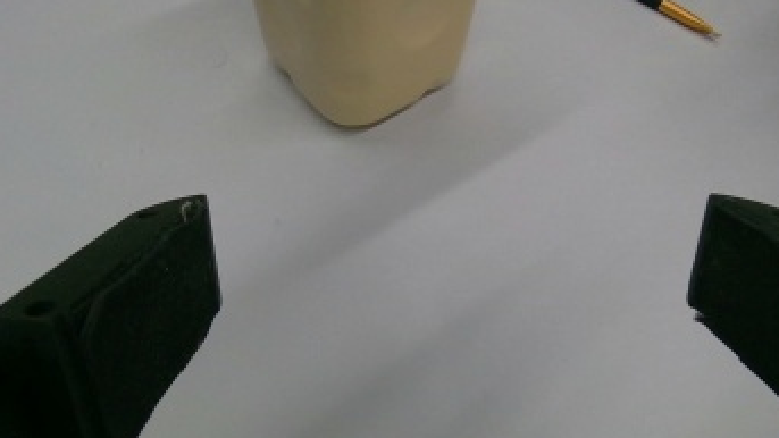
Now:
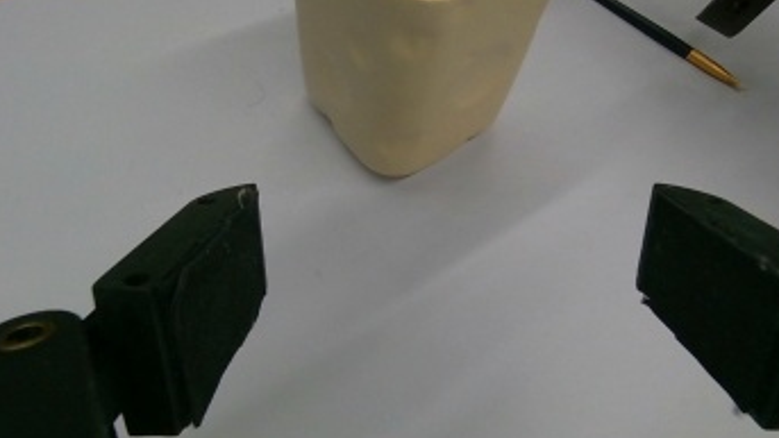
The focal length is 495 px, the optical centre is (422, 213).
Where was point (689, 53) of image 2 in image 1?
[660, 3]
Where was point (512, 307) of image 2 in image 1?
[476, 250]
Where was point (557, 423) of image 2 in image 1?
[524, 361]
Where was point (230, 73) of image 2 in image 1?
[193, 40]
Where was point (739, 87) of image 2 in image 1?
[714, 34]
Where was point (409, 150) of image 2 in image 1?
[365, 95]
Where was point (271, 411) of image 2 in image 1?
[227, 356]
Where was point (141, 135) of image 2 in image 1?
[103, 99]
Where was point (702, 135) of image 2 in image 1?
[675, 80]
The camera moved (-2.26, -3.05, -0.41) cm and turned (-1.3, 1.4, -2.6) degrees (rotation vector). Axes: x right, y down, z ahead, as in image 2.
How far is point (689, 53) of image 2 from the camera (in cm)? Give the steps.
Match in image 1: (660, 3)
Lens distortion: small
Corrected for the turn = (660, 3) rotated by (1.3, -1.4, 2.6) degrees = (657, 3)
Parallax in y = 3 - 53 = -50 px
Pixels from centre = 3 - 213 = -210 px
Depth = (focal length · move down - pixels from centre · move ahead) / parallax = (495 · (-3.05) - (-210) · (-0.41)) / (-50) = (-1509.75 - 86.1) / (-50) = -1595.85 / (-50) = 31.9 cm
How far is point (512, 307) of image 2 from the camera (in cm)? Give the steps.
Match in image 1: (476, 250)
Lens distortion: small
Corrected for the turn = (476, 250) rotated by (1.3, -1.4, 2.6) degrees = (462, 241)
Parallax in y = 241 - 307 = -66 px
Pixels from centre = 241 - 213 = 28 px
Depth = (focal length · move down - pixels from centre · move ahead) / parallax = (495 · (-3.05) - 28 · (-0.41)) / (-66) = (-1509.75 - (-11.48)) / (-66) = -1498.27 / (-66) = 22.7 cm
